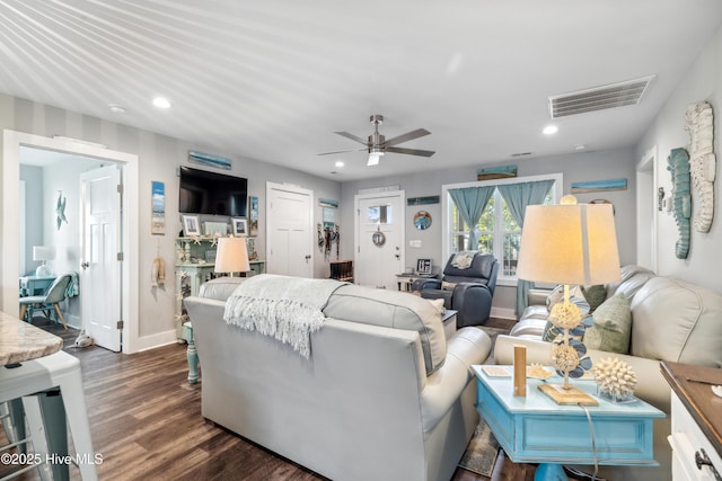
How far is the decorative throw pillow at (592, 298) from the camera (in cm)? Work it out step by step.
Edge pixels: (591, 285), (591, 312)
Actual span ~ 23.4 cm
Apparent span = 312 - 285 = 27 px
Focal length ~ 320 px
Distance = focal length * actual span / apparent span = 320 * 23.4 / 27 = 277.3 cm
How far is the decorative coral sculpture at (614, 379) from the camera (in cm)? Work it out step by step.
Edge pixels: (593, 377), (636, 377)
Actual span ~ 16.9 cm
Apparent span = 636 - 593 = 43 px
Distance = focal length * actual span / apparent span = 320 * 16.9 / 43 = 125.8 cm
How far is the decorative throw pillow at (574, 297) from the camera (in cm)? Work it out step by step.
Edge pixels: (546, 301), (589, 305)
Actual span ~ 25.3 cm
Apparent span = sqrt((589 - 546)**2 + (305 - 301)**2) = 43 px
Distance = focal length * actual span / apparent span = 320 * 25.3 / 43 = 188.3 cm
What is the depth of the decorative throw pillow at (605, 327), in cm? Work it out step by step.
Edge pixels: (616, 293), (616, 353)
Actual span ~ 30.5 cm
Apparent span = 353 - 293 = 60 px
Distance = focal length * actual span / apparent span = 320 * 30.5 / 60 = 162.7 cm
